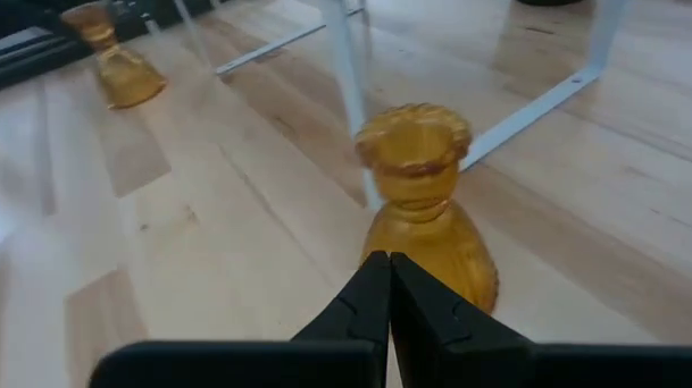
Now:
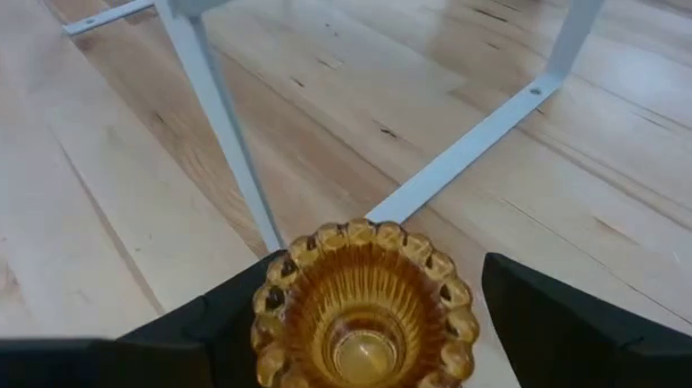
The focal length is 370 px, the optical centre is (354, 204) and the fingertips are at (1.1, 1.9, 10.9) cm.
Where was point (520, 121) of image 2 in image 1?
[561, 103]
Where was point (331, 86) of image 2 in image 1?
[404, 90]
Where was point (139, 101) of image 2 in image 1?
[266, 111]
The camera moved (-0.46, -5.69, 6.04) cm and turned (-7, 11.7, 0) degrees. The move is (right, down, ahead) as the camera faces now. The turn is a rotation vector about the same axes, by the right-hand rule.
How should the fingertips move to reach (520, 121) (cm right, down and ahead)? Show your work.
In image 1: (561, 103)
Lens distortion: small
Without the rotation = (561, 103) rotated by (7, -11.7, 0) degrees = (477, 64)
Parallax in y = 64 - 121 = -57 px
Pixels from centre = 64 - 204 = -140 px
Depth = (focal length × move down - pixels from centre × move ahead) / parallax = (370 × (-5.69) - (-140) × 6.04) / (-57) = (-2105.3 - (-845.6)) / (-57) = -1259.7 / (-57) = 22.1 cm
Right of the camera = (x - centre x) × depth / focal length = (520 - 354) × 22.1 / 370 = 9.9 cm
Down from the camera = (y - centre y) × depth / focal length = (121 - 204) × 22.1 / 370 = -5.0 cm
Offset = (right, down, depth) - fingertips = (9.9, -5.0, 22.1) - (1.1, 1.9, 10.9) = (8.8, -6.9, 11.2) cm
If I closed now, would that point be between the fingertips? no
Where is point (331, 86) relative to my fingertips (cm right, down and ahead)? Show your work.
In image 1: (404, 90)
Lens distortion: small
Without the rotation = (404, 90) rotated by (7, -11.7, 0) degrees = (329, 39)
Parallax in y = 39 - 86 = -47 px
Pixels from centre = 39 - 204 = -165 px
Depth = (focal length × move down - pixels from centre × move ahead) / parallax = (370 × (-5.69) - (-165) × 6.04) / (-47) = (-2105.3 - (-996.6)) / (-47) = -1108.7 / (-47) = 23.6 cm
Right of the camera = (x - centre x) × depth / focal length = (331 - 354) × 23.6 / 370 = -1.5 cm
Down from the camera = (y - centre y) × depth / focal length = (86 - 204) × 23.6 / 370 = -7.5 cm
Offset = (right, down, depth) - fingertips = (-1.5, -7.5, 23.6) - (1.1, 1.9, 10.9) = (-2.6, -9.4, 12.7) cm
If I closed now, would that point be between the fingertips? no
